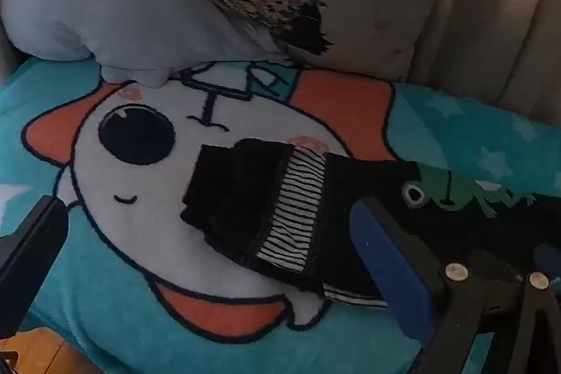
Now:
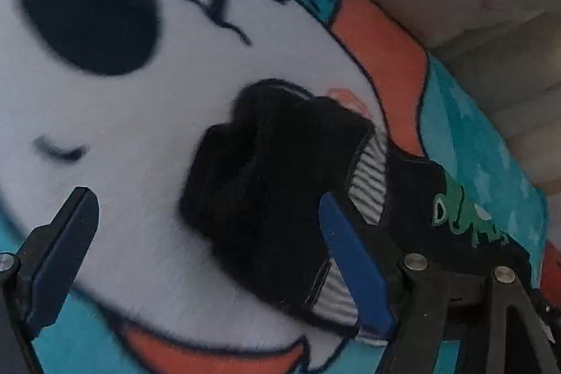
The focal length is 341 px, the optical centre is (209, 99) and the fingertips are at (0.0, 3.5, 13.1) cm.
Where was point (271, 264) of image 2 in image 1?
[232, 236]
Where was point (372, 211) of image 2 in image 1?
[307, 198]
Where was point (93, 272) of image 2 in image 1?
[142, 254]
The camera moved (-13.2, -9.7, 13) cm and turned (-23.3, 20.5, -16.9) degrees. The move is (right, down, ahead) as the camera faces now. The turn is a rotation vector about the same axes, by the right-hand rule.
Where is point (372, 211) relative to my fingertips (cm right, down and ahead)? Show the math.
In image 1: (307, 198)
Lens distortion: too large to triangulate
Depth: about 18.3 cm
Right of the camera: about 10.0 cm
Down from the camera: about 6.9 cm
From the fingertips = (right, down, depth) - fingertips = (10.0, 6.9, 18.3) - (0.0, 3.5, 13.1) = (10.0, 3.4, 5.2) cm
Between the fingers? no
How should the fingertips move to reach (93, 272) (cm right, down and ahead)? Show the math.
In image 1: (142, 254)
Lens distortion: large, but it has little effect on this depth
Corrected for the turn = (142, 254) rotated by (23.3, -20.5, 16.9) degrees = (-15, 72)
Shift in y = 72 - 272 = -200 px
Pixels from centre = 72 - 99 = -27 px
Depth = (focal length * move down - pixels from centre * move ahead) / shift = (341 * (-9.7) - (-27) * 13) / (-200) = (-3307.7 - (-351)) / (-200) = -2956.7 / (-200) = 14.8 cm
Right of the camera: about -5.8 cm
Down from the camera: about 8.7 cm
From the fingertips = (right, down, depth) - fingertips = (-5.8, 8.7, 14.8) - (0.0, 3.5, 13.1) = (-5.8, 5.2, 1.7) cm
Between the fingers? no
